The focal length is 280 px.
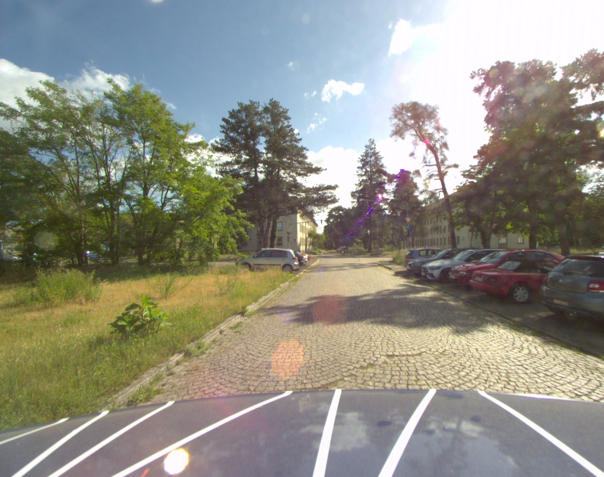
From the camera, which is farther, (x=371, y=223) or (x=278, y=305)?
(x=371, y=223)

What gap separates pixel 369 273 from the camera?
16565 mm

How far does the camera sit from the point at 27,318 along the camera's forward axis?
741cm

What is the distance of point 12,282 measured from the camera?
39.2 ft

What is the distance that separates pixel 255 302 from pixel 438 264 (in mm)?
8142

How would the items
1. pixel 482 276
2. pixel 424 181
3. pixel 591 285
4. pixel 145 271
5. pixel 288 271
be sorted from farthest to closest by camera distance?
pixel 424 181, pixel 288 271, pixel 145 271, pixel 482 276, pixel 591 285

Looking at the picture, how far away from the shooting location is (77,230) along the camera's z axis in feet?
51.1

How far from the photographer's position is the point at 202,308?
7.03m

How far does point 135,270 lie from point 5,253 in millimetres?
7405

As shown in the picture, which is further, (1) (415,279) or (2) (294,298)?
(1) (415,279)

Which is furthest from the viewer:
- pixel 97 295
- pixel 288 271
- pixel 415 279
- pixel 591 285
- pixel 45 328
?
pixel 288 271

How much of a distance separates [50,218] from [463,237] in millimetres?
70582

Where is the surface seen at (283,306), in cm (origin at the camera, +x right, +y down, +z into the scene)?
(-49, 202, 829)

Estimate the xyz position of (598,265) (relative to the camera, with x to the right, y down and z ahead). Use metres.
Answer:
(5.63, 0.50, 4.55)

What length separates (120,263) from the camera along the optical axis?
625 inches

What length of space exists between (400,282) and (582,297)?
8.10 meters

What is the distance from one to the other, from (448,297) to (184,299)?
8889mm

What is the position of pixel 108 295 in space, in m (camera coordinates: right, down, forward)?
(-5.52, 1.68, 8.91)

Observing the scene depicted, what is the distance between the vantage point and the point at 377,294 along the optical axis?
932cm

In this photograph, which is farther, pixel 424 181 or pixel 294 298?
pixel 424 181

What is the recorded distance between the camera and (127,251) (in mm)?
15365

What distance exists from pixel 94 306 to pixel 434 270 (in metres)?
11.7

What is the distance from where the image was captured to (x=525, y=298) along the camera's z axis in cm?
666
